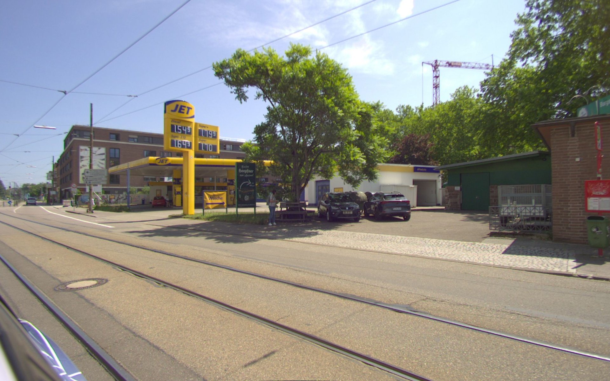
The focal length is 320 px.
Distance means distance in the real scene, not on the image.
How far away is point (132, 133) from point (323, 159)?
71336 millimetres

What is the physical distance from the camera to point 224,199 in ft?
71.4

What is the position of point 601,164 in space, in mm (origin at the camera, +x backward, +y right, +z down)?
(-8500, 8068, -646)

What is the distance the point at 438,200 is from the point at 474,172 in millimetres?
14242

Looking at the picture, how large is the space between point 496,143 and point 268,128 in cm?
1926

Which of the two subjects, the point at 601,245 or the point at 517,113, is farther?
the point at 517,113

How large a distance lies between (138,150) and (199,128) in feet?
211

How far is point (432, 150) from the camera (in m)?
45.7

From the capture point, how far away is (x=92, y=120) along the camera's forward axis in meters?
33.3

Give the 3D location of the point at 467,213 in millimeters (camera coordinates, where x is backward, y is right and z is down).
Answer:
(-21070, 11107, 1556)

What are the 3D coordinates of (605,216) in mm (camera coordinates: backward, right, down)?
(-7212, 6951, 601)

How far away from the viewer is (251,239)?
11.3 m

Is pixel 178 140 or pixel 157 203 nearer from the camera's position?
pixel 178 140

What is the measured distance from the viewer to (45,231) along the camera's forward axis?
15.3 metres

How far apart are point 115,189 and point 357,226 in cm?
7643

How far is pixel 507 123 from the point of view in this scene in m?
23.2

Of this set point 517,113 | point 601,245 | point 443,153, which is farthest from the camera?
point 443,153

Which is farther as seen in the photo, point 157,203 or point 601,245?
point 157,203

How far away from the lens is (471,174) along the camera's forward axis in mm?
23332

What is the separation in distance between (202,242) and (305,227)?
5231mm

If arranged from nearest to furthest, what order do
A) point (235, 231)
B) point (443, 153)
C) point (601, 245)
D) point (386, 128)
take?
point (601, 245) → point (235, 231) → point (386, 128) → point (443, 153)

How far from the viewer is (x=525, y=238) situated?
9.82 m

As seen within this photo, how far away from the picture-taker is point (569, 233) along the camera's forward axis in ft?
29.2
